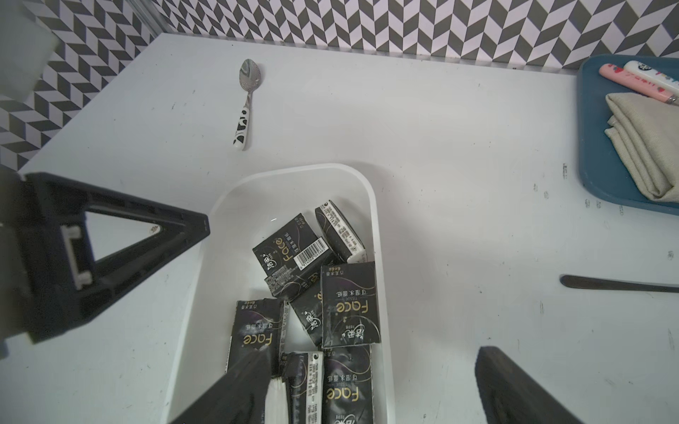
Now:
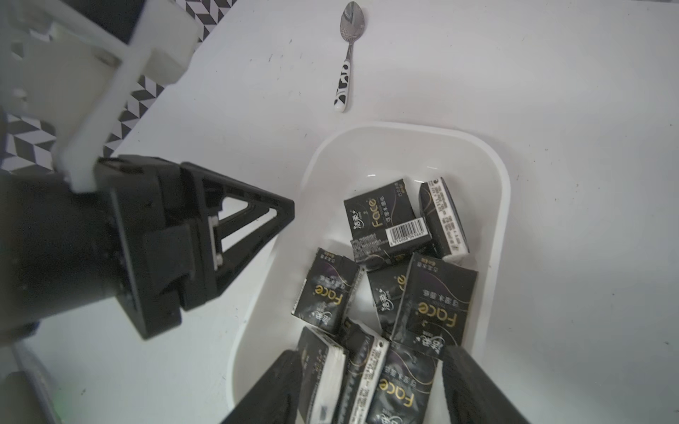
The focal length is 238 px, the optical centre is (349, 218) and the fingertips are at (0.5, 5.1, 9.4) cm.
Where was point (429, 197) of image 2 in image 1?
[323, 218]
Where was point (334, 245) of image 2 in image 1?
[254, 294]
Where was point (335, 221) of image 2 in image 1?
[249, 271]
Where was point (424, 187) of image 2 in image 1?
[318, 211]
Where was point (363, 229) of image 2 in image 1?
[276, 266]
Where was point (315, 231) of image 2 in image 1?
[231, 287]
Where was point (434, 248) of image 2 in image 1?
[339, 257]
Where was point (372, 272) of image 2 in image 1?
[294, 300]
